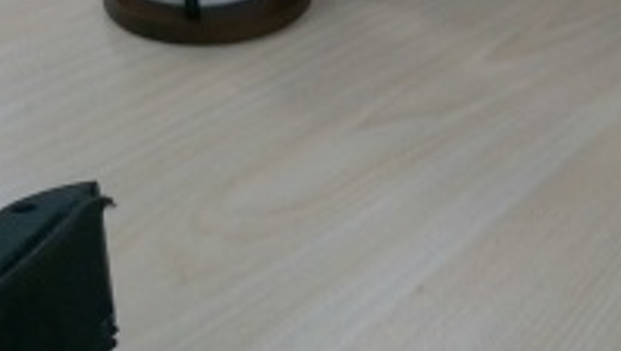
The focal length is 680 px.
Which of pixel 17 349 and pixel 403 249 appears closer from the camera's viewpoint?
pixel 17 349

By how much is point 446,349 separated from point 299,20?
0.199 metres

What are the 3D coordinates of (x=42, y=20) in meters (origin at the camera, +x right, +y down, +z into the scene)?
(-0.129, -0.075, 0.334)

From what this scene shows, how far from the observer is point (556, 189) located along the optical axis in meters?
0.250

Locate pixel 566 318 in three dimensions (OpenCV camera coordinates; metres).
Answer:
(0.079, 0.044, 0.204)

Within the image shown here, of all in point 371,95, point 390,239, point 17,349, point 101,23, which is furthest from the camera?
point 101,23

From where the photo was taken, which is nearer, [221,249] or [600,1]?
[221,249]

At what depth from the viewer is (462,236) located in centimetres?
23.0

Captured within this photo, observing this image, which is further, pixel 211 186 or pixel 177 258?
pixel 211 186

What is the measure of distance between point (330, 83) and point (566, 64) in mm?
116

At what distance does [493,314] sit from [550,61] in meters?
0.162

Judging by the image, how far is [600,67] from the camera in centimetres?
31.8

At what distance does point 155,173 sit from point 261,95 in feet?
0.207

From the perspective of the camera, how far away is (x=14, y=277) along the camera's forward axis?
0.073 m

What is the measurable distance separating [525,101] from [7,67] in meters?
0.225

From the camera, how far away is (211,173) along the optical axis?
251mm

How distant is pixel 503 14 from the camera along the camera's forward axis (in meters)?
0.355

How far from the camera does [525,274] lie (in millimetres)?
217

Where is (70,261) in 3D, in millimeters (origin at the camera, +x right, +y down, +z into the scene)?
(-29, 10, 85)

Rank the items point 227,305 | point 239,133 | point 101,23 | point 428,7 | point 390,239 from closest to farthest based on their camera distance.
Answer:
1. point 227,305
2. point 390,239
3. point 239,133
4. point 101,23
5. point 428,7

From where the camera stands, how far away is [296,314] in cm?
20.3

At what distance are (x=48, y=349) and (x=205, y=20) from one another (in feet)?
0.826

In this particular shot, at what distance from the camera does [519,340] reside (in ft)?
0.650
